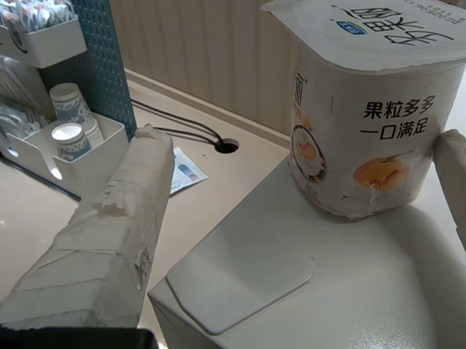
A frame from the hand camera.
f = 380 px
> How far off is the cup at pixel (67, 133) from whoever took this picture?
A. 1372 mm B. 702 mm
B
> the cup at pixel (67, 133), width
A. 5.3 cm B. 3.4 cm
A
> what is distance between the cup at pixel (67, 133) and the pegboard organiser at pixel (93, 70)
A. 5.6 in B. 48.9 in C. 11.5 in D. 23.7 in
A
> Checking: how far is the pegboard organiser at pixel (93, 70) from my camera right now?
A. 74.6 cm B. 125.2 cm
A
